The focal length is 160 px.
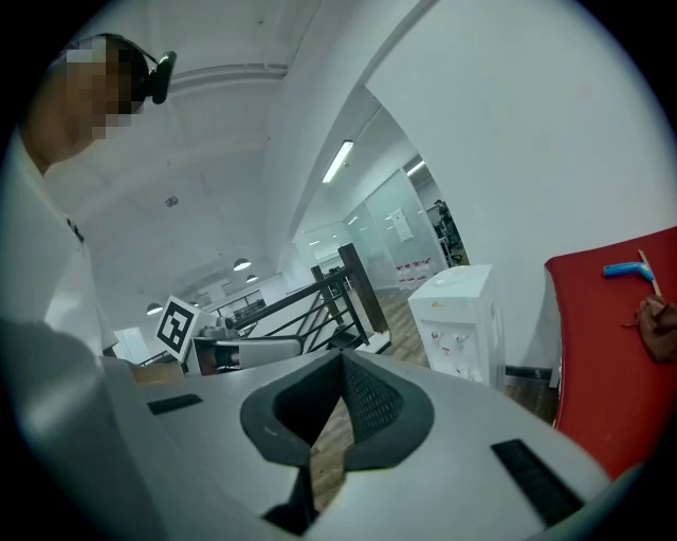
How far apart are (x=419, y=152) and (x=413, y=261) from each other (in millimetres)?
2856

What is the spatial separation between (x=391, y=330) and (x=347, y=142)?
3082 mm

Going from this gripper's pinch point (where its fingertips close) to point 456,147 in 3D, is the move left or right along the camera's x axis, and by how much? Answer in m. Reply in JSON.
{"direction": "right", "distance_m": 0.563}

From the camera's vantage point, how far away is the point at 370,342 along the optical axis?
185.9 cm

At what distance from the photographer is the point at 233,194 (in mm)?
2817

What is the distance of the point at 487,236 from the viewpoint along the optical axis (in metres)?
0.61

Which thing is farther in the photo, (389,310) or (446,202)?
(389,310)

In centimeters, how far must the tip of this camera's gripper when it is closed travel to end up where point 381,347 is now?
188.2

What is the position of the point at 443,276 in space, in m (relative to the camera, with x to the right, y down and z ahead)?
(0.441, 0.025, 0.610)

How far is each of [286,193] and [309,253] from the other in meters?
1.71

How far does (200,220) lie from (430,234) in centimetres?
479.5

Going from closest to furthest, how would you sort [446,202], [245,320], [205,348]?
[205,348], [446,202], [245,320]

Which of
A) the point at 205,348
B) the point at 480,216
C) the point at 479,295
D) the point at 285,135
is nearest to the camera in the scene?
the point at 205,348

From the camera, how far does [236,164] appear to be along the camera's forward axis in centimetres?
220.7

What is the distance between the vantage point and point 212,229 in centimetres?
323.0

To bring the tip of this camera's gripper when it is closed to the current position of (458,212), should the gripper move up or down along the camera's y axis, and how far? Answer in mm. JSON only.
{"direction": "up", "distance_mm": 350}

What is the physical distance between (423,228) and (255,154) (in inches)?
133.91

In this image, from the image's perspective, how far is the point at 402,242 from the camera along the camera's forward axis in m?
3.35

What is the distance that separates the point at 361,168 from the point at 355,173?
7.78 inches

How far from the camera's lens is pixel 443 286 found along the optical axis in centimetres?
53.9

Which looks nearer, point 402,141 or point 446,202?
point 446,202

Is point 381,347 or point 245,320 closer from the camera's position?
point 245,320

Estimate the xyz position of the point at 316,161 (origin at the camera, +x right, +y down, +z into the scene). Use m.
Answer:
(-0.238, -1.129, 1.451)

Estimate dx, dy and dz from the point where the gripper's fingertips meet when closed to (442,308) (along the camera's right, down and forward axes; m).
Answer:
(0.371, 0.081, 0.395)

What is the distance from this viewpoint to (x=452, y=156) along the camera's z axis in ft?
1.93

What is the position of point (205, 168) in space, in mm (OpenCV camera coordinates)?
(-2179, -1659, 1874)

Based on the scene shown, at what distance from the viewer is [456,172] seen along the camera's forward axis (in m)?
0.61
